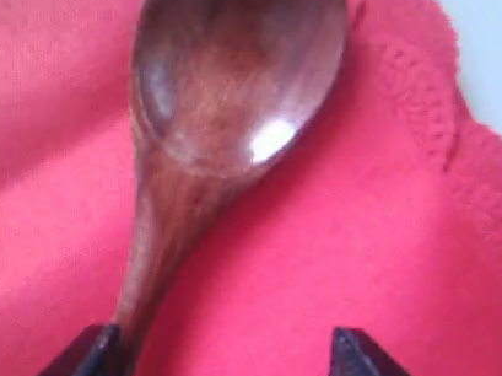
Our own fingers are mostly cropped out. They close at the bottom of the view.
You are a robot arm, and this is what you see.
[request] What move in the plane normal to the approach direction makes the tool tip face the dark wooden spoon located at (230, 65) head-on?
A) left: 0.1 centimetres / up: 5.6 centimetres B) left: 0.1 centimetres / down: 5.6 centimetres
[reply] A
